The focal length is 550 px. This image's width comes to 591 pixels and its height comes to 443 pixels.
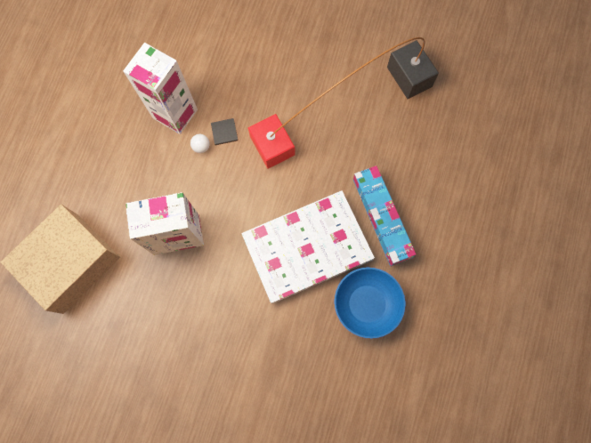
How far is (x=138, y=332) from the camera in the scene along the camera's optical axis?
102.8cm

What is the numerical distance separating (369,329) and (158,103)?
0.57 meters

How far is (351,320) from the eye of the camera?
1016 mm

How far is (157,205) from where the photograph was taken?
3.043ft

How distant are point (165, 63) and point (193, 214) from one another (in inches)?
10.76

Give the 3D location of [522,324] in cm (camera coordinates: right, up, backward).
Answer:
(41.8, -18.9, -102.2)

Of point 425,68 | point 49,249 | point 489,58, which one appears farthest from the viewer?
point 489,58

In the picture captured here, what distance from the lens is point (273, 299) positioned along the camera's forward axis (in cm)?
101.4

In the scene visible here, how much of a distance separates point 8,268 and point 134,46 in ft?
1.76

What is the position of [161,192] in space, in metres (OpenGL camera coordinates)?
(-0.271, 0.058, -1.095)

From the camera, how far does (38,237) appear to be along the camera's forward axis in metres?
0.99

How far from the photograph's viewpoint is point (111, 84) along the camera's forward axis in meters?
1.16

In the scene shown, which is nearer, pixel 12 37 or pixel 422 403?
pixel 422 403

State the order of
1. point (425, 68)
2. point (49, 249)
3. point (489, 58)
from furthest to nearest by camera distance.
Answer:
1. point (489, 58)
2. point (425, 68)
3. point (49, 249)

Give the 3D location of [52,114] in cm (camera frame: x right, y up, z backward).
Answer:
(-51.7, 22.8, -114.1)

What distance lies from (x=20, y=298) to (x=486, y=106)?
1007 millimetres

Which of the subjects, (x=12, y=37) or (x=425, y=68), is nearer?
(x=425, y=68)

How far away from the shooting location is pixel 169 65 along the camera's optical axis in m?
0.94

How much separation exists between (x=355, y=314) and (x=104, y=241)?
511mm

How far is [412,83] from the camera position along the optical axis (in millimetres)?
1077

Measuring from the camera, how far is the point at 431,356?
1.01 m

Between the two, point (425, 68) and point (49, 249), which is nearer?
point (49, 249)

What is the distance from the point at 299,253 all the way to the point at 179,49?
52.3 centimetres
